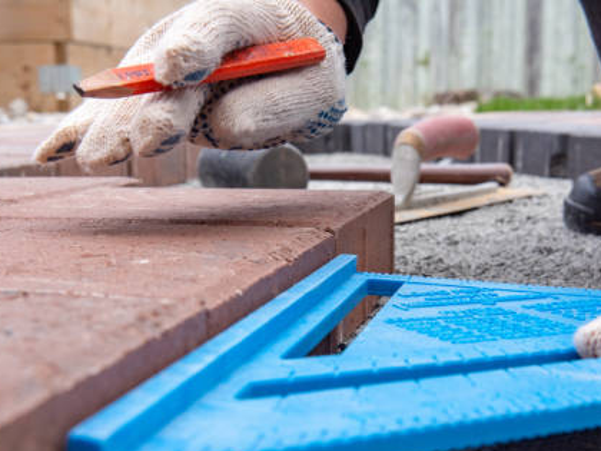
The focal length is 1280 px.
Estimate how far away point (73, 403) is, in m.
0.671
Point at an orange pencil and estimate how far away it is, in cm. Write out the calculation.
Position in the image: (222, 73)
Endpoints: (76, 90), (322, 50)
Apparent size = sqrt((322 - 76)**2 + (90 - 50)**2) = 249 px
Real size ~ 16.1 cm
Distance from the camera = focal length * real size / apparent size = 1280 * 16.1 / 249 = 82.8 cm
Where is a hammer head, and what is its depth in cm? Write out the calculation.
Position in the image: (253, 168)
Endpoints: (198, 168), (306, 169)
Apparent size = sqrt((306 - 198)**2 + (169 - 168)**2) = 108 px
Real size ~ 10.6 cm
Distance from the camera = focal length * real size / apparent size = 1280 * 10.6 / 108 = 125.6 cm
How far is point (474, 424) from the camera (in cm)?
68.7
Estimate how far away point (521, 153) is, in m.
1.619
